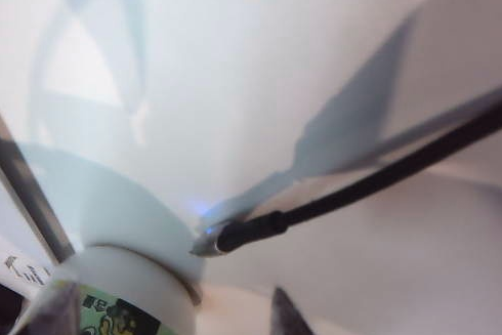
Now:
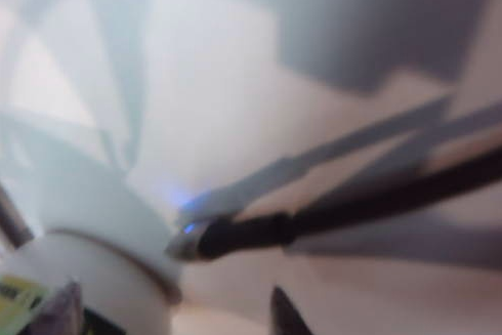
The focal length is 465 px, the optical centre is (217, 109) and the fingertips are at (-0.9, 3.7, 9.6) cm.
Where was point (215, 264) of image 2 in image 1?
[231, 255]
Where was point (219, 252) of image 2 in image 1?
[233, 246]
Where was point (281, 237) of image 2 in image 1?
[277, 227]
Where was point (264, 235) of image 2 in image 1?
[265, 228]
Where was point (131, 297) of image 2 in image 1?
[161, 294]
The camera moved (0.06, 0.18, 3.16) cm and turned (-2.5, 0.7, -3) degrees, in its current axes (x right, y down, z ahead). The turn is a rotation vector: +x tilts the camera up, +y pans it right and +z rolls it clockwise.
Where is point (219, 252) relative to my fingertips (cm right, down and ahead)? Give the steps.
Same point in image 1: (233, 246)
Lens distortion: small
Corrected for the turn = (233, 246) rotated by (2.5, -0.7, 3) degrees = (221, 225)
Disparity in y = 225 - 252 = -27 px
Pixels from centre = 225 - 109 = 116 px
Depth = (focal length · move down - pixels from centre · move ahead) / disparity = (465 · 0.18 - 116 · 3.16) / (-27) = (83.7 - 366.56) / (-27) = -282.86 / (-27) = 10.5 cm
Right of the camera = (x - centre x) · depth / focal length = (219 - 217) · 10.5 / 465 = 0.0 cm
Down from the camera = (y - centre y) · depth / focal length = (252 - 109) · 10.5 / 465 = 3.2 cm
From the fingertips = (right, down, depth) - fingertips = (0.0, 3.2, 10.5) - (-0.9, 3.7, 9.6) = (0.9, -0.5, 0.9) cm
Between the fingers? maybe
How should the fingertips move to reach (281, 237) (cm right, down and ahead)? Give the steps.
Same point in image 1: (277, 227)
Lens distortion: small
Corrected for the turn = (277, 227) rotated by (2.5, -0.7, 3) degrees = (265, 208)
Disparity in y = 208 - 237 = -29 px
Pixels from centre = 208 - 109 = 99 px
Depth = (focal length · move down - pixels from centre · move ahead) / disparity = (465 · 0.18 - 99 · 3.16) / (-29) = (83.7 - 312.84) / (-29) = -229.14 / (-29) = 7.9 cm
Right of the camera = (x - centre x) · depth / focal length = (281 - 217) · 7.9 / 465 = 1.1 cm
Down from the camera = (y - centre y) · depth / focal length = (237 - 109) · 7.9 / 465 = 2.2 cm
From the fingertips = (right, down, depth) - fingertips = (1.1, 2.2, 7.9) - (-0.9, 3.7, 9.6) = (2.0, -1.5, -1.7) cm
Between the fingers? no
